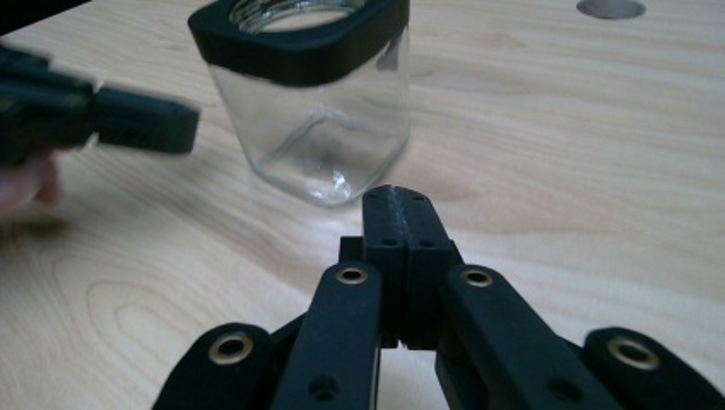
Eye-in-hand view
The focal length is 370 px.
Prompt: dist the jar at (317,128) to the surface at (40,364)? Round it.
Response: 17 centimetres.

Prompt: How far does the jar at (317,128) lie from the point of view of this shot? Round it.
Response: 23 centimetres.

Prompt: The surface at (424,352) closer than 21 centimetres to the lens? Return a boolean.
Response: True

Prompt: Length of the straight line joining the surface at (165,17) and the surface at (655,335)? Round it.
Response: 47 centimetres.

Prompt: depth from camera for the surface at (655,335)
Round it.
Response: 13 centimetres.

